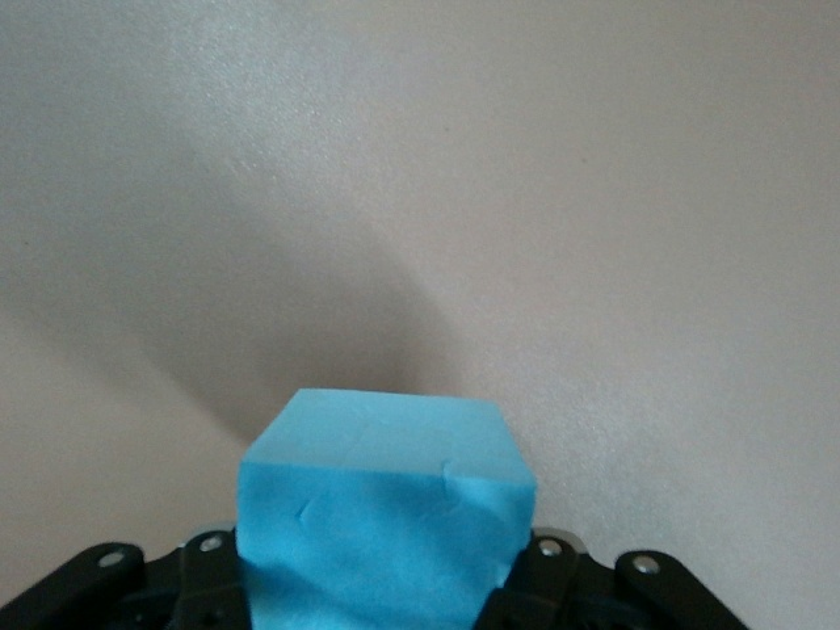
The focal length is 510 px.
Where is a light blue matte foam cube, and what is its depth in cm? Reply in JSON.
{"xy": [386, 504], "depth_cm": 10.3}
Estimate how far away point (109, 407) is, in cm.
19.8
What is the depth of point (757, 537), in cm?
22.2
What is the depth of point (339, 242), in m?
0.196
